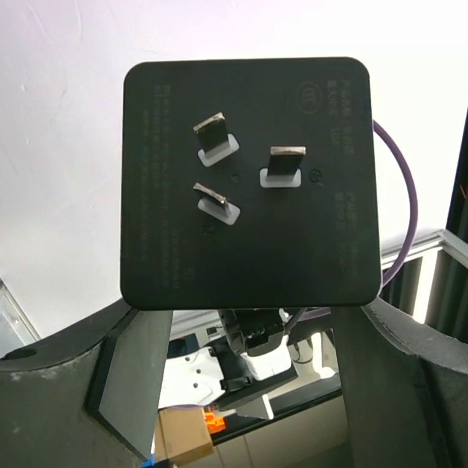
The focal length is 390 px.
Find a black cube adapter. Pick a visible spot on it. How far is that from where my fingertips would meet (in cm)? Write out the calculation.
Where the fingertips would meet: pixel (250, 279), depth ≈ 14.9 cm
Black cube adapter: pixel (224, 232), depth ≈ 10.1 cm
Ahead = object depth - fingertip depth = 10.1 - 14.9 = -4.8 cm
Right of the fingertips ≈ -0.7 cm
Down from the fingertips ≈ -1.8 cm
Straight-line distance = √(ahead² + right² + down²) = √((-4.8)² + (-0.7)² + (-1.8)²) = 5.2 cm
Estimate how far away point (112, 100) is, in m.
0.568
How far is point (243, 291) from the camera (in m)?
0.100
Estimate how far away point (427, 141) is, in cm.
79.3
